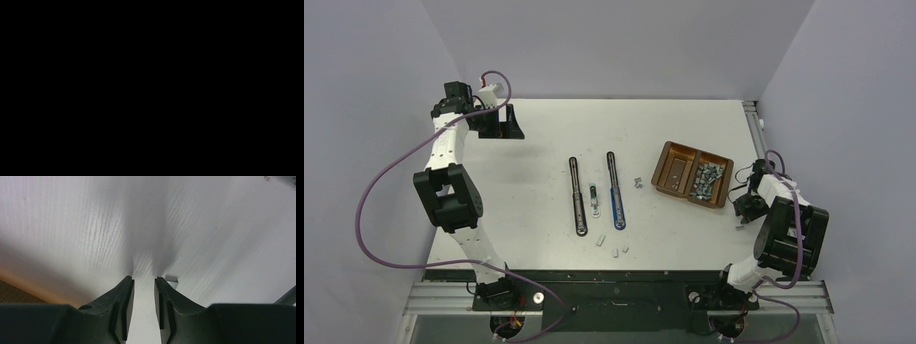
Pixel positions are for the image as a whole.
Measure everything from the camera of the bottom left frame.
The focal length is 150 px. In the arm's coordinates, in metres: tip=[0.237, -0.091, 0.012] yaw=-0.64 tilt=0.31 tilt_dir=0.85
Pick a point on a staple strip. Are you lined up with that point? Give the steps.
Staple strip: pixel (171, 279)
Spot straight below the gripper: (143, 274)
Error right in the picture ≈ 0.030 m
Error up in the picture ≈ -0.008 m
Picture right, in the arm's axes = (cos(yaw), sin(yaw)) = (cos(-0.64), sin(-0.64)) = (0.802, -0.597)
Picture up, in the arm's axes = (-sin(yaw), cos(yaw)) = (0.597, 0.802)
Move = error right * picture right + error up * picture up = 0.030 * (0.802, -0.597) + (-0.008) * (0.597, 0.802) = (0.019, -0.024) m
Goal = tip + move = (0.237, -0.091) + (0.019, -0.024) = (0.256, -0.115) m
Distance to move = sqrt(0.019^2 + (-0.024)^2) = 0.031 m
Lined up (within 0.02 m)? 0.031 >= 0.02, so no
